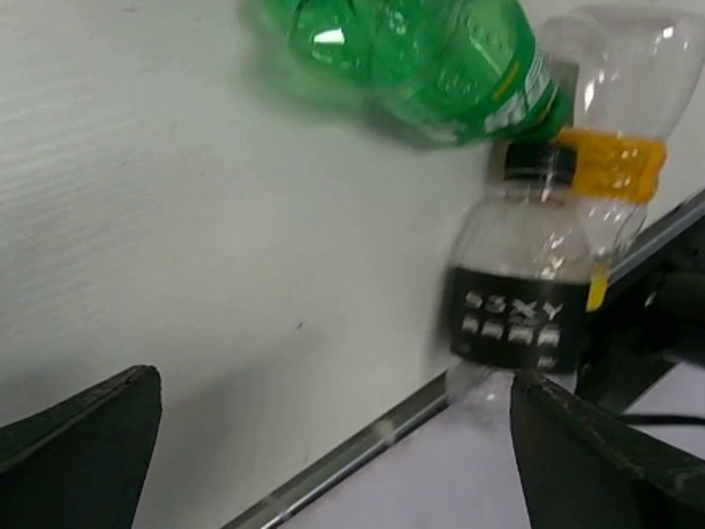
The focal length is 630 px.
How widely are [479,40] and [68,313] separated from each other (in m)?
0.160

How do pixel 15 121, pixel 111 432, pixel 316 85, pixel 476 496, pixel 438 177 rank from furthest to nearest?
pixel 476 496, pixel 438 177, pixel 316 85, pixel 15 121, pixel 111 432

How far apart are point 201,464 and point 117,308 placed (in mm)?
75

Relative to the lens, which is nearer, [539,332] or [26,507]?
[26,507]

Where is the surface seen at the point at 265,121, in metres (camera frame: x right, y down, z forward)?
(-0.032, -0.052, 0.233)

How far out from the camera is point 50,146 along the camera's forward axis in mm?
192

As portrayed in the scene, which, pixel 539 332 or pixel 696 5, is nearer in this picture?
pixel 539 332

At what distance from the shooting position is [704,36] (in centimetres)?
28.9

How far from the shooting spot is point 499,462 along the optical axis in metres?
0.369

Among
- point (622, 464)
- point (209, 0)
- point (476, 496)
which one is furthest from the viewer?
point (476, 496)

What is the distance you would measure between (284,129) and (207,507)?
155 millimetres

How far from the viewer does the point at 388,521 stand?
0.318 m

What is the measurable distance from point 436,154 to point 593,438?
0.679ft

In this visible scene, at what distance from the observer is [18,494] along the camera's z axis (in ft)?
0.286

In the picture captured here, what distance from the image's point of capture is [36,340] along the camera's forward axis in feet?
0.656

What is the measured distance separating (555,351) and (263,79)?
165 millimetres

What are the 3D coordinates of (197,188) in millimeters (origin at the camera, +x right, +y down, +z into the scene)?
(-54, -26, 223)

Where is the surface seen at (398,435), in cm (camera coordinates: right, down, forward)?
(2.3, 8.5, 30.9)

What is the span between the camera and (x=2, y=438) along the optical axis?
0.096 metres

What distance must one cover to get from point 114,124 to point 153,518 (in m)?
0.148

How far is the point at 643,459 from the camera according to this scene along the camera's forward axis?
3.46 inches

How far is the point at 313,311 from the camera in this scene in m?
0.266

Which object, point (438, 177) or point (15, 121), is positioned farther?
point (438, 177)
